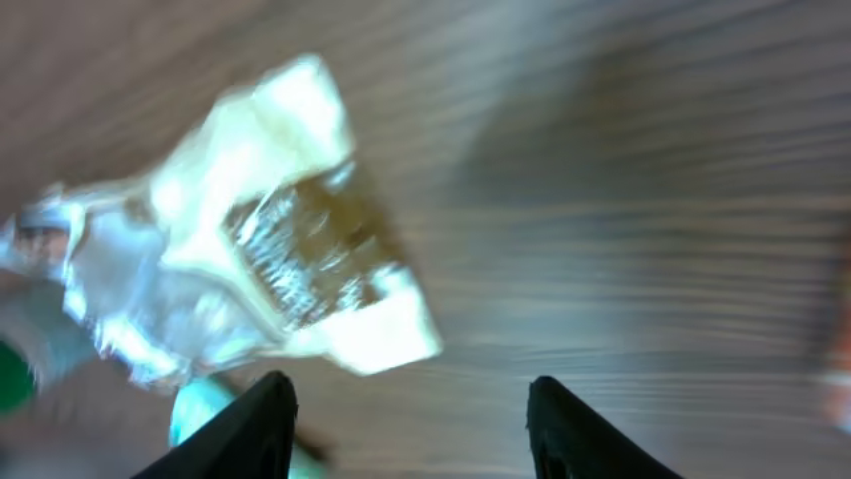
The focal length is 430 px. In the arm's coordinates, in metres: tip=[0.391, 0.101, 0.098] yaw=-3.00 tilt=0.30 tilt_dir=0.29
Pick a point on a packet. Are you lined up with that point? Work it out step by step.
Packet: at (226, 261)
Where the gripper would land: (495, 212)
Offset right in the picture ≈ -0.119 m
Offset up in the picture ≈ -0.028 m
Picture right, in the arm's axes = (cos(yaw), sin(yaw)) = (cos(-3.00), sin(-3.00)) = (-0.990, -0.141)
Picture up, in the arm's axes = (-sin(yaw), cos(yaw)) = (0.141, -0.990)
Move = offset right · picture right + offset up · picture up = -0.119 · (-0.990, -0.141) + (-0.028) · (0.141, -0.990) = (0.114, 0.044) m
New position = tip + move = (0.391, 0.101) + (0.114, 0.044) = (0.505, 0.145) m
Length of the move = √(0.114² + 0.044²) = 0.122 m
Lined up (within 0.02 m)? 0.122 ≥ 0.02, so no
